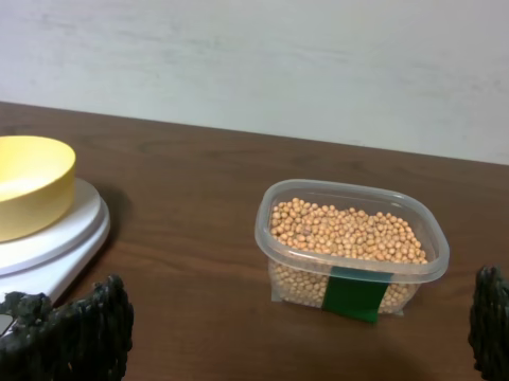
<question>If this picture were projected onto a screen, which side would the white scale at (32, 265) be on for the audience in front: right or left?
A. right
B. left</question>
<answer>B.</answer>
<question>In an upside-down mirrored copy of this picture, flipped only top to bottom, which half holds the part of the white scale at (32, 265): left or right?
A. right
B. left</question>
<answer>B.</answer>
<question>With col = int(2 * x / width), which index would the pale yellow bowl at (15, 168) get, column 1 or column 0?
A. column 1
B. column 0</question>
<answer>B.</answer>
